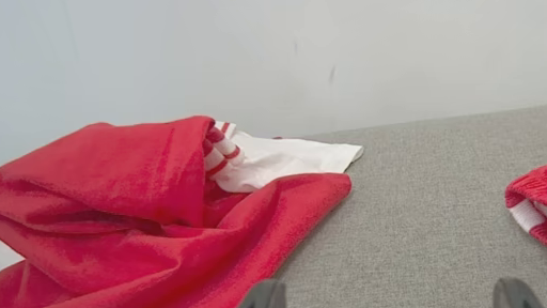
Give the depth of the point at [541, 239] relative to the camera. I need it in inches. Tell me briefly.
It's roughly 10 inches from the lens.
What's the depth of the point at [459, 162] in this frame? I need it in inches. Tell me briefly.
Estimated at 14 inches.
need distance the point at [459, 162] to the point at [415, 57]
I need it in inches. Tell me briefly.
About 10 inches, straight-line.
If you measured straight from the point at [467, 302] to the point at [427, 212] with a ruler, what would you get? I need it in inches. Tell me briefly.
3 inches
